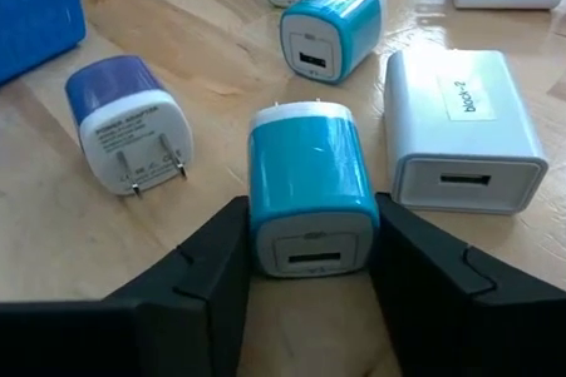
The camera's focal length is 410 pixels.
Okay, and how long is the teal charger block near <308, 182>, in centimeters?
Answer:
4.4 centimeters
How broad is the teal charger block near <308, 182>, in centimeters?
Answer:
2.7 centimeters
